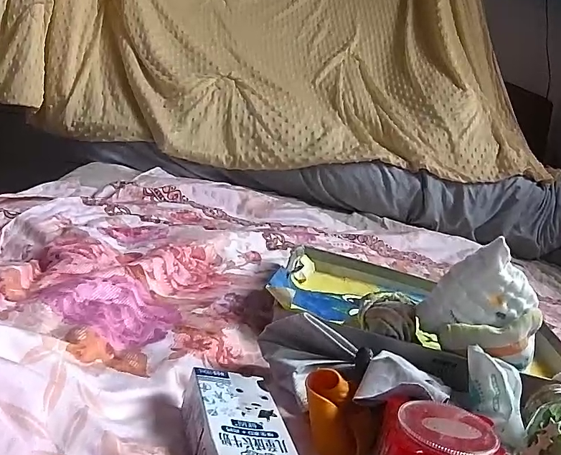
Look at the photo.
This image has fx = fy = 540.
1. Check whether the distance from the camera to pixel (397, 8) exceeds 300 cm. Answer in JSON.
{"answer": false}
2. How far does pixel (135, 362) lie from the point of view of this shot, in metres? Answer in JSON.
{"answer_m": 0.389}
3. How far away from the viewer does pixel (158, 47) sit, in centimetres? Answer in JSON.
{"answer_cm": 133.6}
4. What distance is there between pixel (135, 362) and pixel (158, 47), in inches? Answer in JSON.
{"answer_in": 44.5}
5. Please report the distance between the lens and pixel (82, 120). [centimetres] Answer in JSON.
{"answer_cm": 127.3}
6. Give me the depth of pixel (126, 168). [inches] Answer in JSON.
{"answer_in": 49.2}
